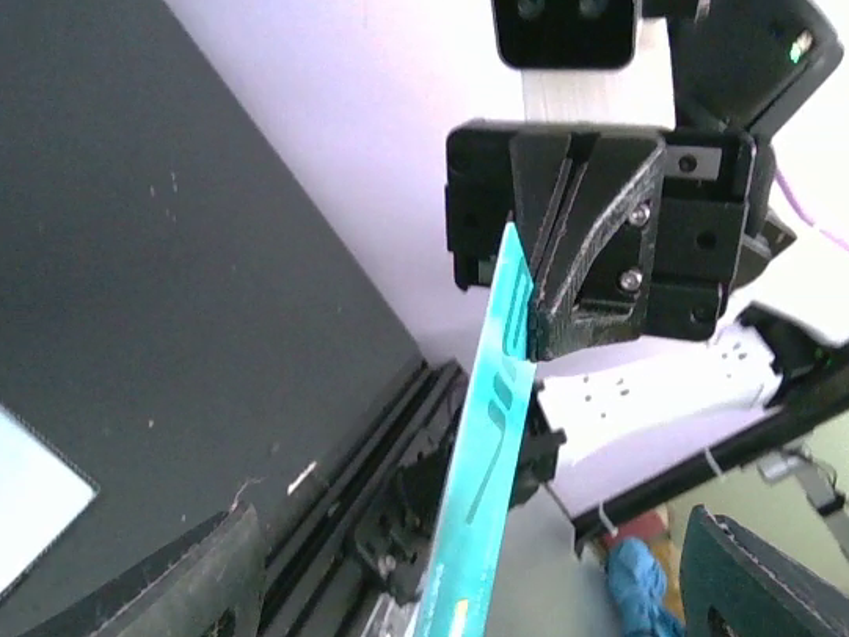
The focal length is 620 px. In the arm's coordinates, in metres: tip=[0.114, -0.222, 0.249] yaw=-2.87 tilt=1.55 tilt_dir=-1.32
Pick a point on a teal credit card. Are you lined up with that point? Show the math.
Teal credit card: pixel (448, 636)
Where the gripper would land if lowered straight down: below the image
Offset right in the image ≈ 0.017 m
Offset up in the image ≈ 0.002 m
Image right, in the arm's axes = (cos(yaw), sin(yaw)) = (cos(-2.87), sin(-2.87)) = (-0.963, -0.268)
Image up, in the arm's axes = (-sin(yaw), cos(yaw)) = (0.268, -0.963)
Move = offset right · image right + offset up · image up = 0.017 · (-0.963, -0.268) + 0.002 · (0.268, -0.963) = (-0.016, -0.006) m
Target = tip + move = (0.114, -0.222) + (-0.016, -0.006) = (0.098, -0.228) m
Distance to move = √((-0.016)² + (-0.006)²) = 0.017 m
Lined up (within 0.02 m)? 0.017 < 0.02, so yes
